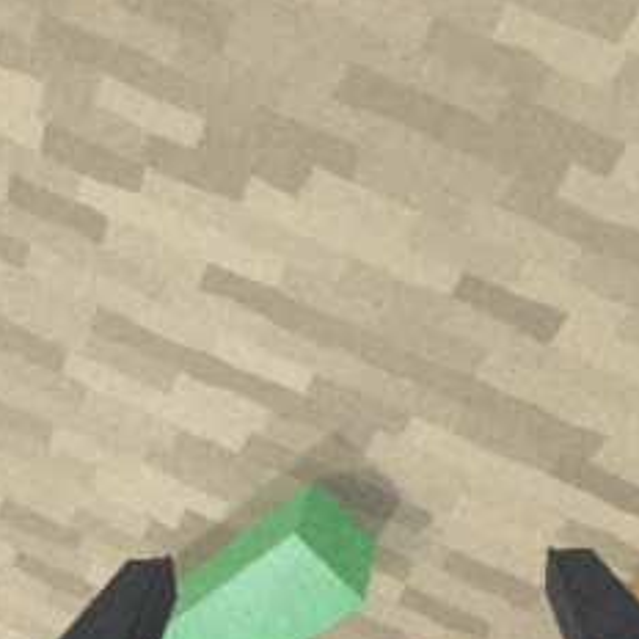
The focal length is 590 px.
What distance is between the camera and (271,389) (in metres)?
0.301

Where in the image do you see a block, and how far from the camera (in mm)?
(263, 599), 298 mm

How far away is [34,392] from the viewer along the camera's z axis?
33.1 centimetres

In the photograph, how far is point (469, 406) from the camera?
0.926 ft

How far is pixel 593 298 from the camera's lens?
0.825ft

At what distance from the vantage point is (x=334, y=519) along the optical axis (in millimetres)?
309

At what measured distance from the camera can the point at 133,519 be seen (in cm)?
34.9
